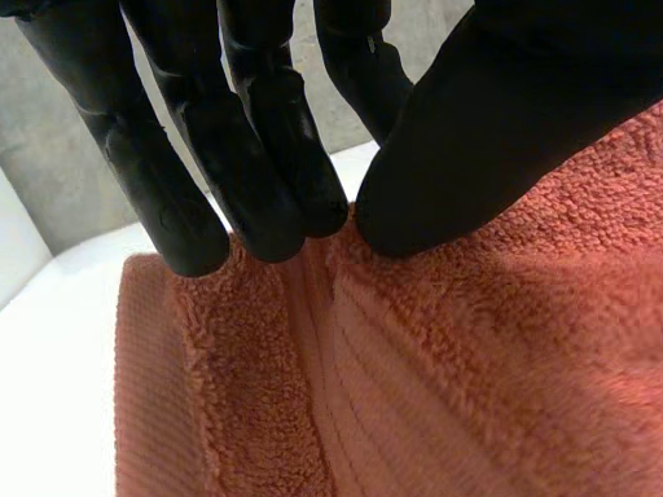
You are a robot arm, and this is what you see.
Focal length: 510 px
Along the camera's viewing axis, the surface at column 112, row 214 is 0.67 m out.
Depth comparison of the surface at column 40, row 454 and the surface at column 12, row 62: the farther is the surface at column 12, row 62.
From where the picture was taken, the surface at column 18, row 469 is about 0.25 m away.
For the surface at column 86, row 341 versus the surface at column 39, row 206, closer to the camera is the surface at column 86, row 341.
